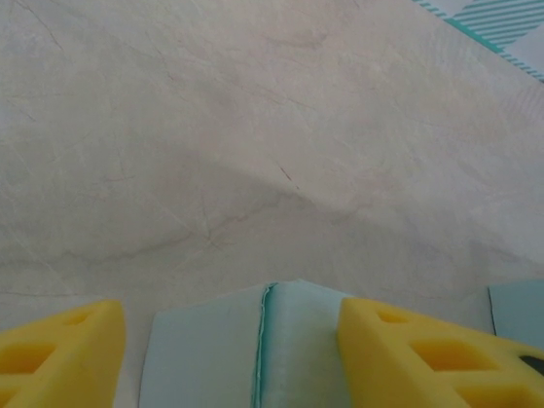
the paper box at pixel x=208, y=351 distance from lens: 115 millimetres
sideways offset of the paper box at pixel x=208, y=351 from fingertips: left: 6 millimetres
